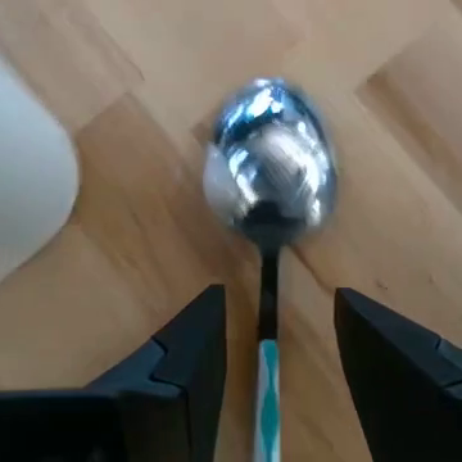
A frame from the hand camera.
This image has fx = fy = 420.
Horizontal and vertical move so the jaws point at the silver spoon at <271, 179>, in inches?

left by 0.2 / up by 1.2

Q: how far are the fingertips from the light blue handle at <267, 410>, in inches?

1.2

